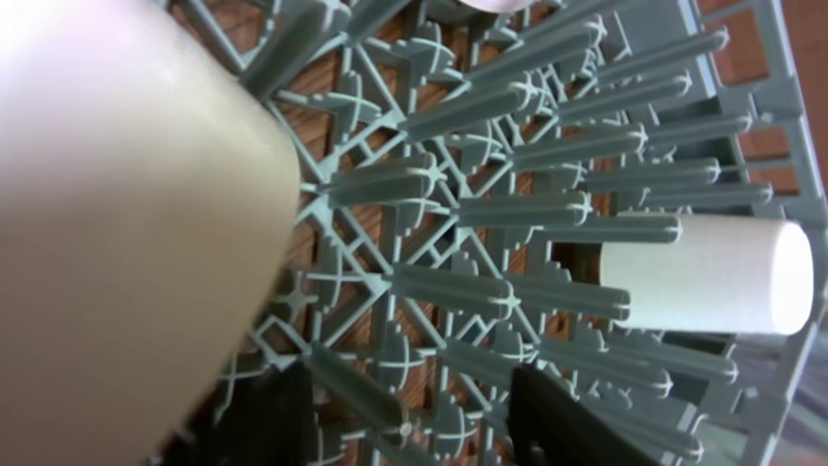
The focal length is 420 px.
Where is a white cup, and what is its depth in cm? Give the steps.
Location: (700, 280)
Opposite edges: (704, 332), (709, 216)
Apparent size = sqrt((709 - 704)^2 + (332 - 216)^2) = 116 px
Physical size ≈ 6.5 cm
Distance from the camera = focal length * physical size / apparent size = 420 * 6.5 / 116 = 23.5 cm
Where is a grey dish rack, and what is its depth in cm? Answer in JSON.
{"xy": [492, 206], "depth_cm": 20.4}
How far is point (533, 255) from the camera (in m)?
0.271
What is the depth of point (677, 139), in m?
0.269
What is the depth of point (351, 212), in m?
0.196
